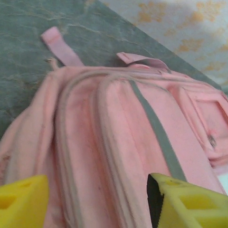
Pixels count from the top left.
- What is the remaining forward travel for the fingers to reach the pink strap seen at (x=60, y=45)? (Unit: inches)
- roughly 7.0 in
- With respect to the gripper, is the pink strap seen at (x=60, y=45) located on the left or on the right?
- left
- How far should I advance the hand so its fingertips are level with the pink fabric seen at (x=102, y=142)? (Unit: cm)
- roughly 4.9 cm
